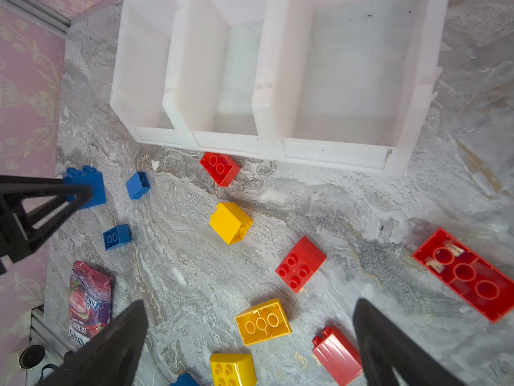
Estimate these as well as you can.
Operator: Suppose the red lego at pixel (468, 274) gets nudged to the right in the picture; would it end up more centred?
Robot: No.
Operator: To separate the yellow lego at pixel (262, 322) from the red lego at pixel (468, 274) by inserting the gripper between them, on which side of the red lego at pixel (468, 274) does it enter in the image, right or left?
Robot: Left.
Operator: Viewed upside down, would the red lego at pixel (468, 274) look lower in the photo than the yellow brick at pixel (232, 367)?
Robot: Yes.
Operator: If they were matching objects, which would take up more pixels in this wrist-camera shot, the yellow lego at pixel (262, 322) or the red lego at pixel (468, 274)?
Robot: The red lego.
Operator: Would the red lego at pixel (468, 274) need a longer hook than the yellow lego at pixel (262, 322) to pull it in to the camera?
Robot: No.
